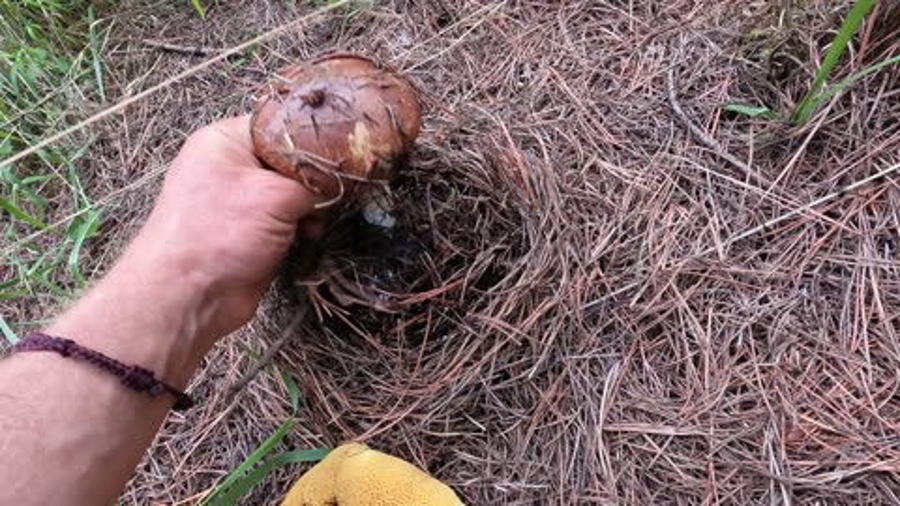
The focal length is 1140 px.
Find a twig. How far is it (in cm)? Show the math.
Pixel: (707, 137)
Edges: (666, 83), (764, 186)
Size in pixels = √((764 - 666)² + (186 - 83)²) = 142 px
Physical size ≈ 7.6 cm
Distance from the camera = focal length · physical size / size in pixels = 1140 · 7.6 / 142 = 61.0 cm
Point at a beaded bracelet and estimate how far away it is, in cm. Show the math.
Pixel: (105, 364)
Edges: (27, 336), (192, 400)
Size in pixels = √((192 - 27)² + (400 - 336)²) = 177 px
Physical size ≈ 7.5 cm
Distance from the camera = focal length · physical size / size in pixels = 1140 · 7.5 / 177 = 48.3 cm
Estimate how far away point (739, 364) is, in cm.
56.3
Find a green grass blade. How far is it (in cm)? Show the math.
Pixel: (96, 51)
Edges: (89, 6), (102, 100)
Size in pixels = √((102 - 89)² + (100 - 6)²) = 95 px
Physical size ≈ 6.5 cm
Distance from the camera = focal length · physical size / size in pixels = 1140 · 6.5 / 95 = 78.0 cm
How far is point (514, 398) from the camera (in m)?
0.58
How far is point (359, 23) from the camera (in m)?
0.74
